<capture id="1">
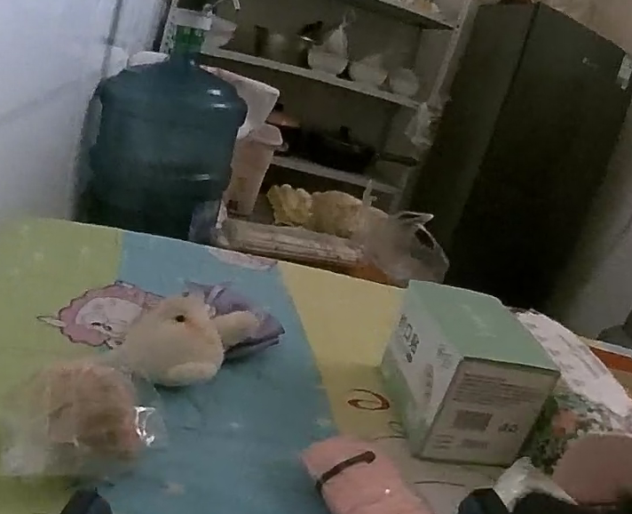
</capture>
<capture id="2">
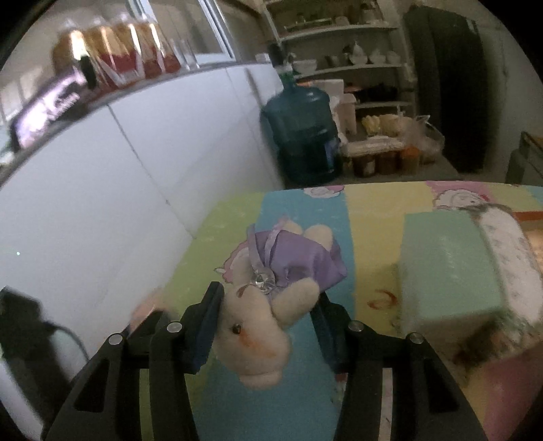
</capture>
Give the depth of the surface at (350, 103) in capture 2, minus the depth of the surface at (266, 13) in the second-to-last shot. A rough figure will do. -106 cm.
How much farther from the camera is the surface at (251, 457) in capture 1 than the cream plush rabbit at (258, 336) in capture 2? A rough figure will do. 15 cm.
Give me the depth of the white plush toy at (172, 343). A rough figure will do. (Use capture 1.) 26 cm.
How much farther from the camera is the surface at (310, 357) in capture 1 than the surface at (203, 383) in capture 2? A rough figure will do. 18 cm.
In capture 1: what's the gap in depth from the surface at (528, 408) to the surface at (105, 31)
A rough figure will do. 53 cm.
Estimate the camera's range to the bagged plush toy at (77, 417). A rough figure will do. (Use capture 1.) 18 cm.
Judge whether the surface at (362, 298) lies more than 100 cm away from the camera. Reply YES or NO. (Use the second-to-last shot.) NO.
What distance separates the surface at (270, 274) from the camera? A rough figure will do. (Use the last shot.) 11 cm.
